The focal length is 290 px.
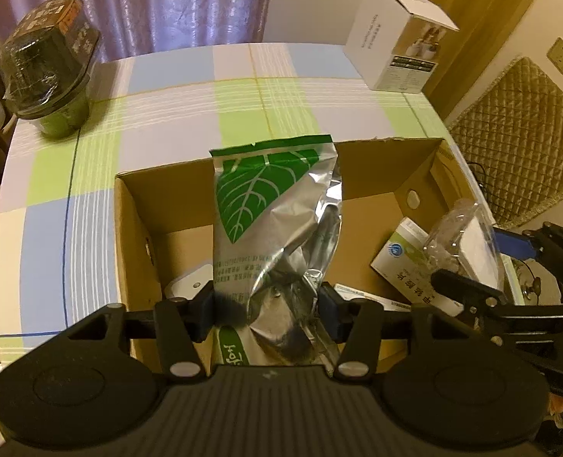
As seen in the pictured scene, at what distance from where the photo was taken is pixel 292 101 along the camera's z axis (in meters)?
0.395

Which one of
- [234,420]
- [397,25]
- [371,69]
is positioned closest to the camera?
[234,420]

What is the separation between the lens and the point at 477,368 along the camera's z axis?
0.178 feet

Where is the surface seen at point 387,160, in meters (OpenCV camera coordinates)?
(0.112, -0.071, 0.284)

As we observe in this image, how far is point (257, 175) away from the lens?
0.124 metres

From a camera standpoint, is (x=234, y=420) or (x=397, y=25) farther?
(x=397, y=25)

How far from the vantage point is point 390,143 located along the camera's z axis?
0.830 feet

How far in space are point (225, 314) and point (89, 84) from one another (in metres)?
0.347

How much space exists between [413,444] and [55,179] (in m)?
0.409

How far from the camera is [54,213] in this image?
266 millimetres

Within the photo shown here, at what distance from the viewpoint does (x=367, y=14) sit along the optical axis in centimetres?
36.3

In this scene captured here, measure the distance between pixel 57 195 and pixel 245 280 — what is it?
1.017 ft

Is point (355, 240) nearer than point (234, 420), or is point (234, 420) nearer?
point (234, 420)

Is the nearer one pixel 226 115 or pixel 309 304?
pixel 309 304

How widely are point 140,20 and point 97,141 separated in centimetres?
50.9

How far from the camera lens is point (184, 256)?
284 millimetres

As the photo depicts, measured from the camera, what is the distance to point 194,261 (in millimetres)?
284

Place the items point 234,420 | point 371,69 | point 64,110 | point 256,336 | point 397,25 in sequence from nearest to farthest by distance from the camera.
point 234,420
point 256,336
point 64,110
point 397,25
point 371,69

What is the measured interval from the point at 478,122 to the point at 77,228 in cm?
101.8

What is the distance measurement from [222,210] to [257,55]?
1.345 feet

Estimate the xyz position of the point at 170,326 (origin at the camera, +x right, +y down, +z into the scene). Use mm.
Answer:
(-34, 30, 80)

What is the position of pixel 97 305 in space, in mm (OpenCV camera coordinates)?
(-191, 81, 247)

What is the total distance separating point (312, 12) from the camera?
61.4 cm
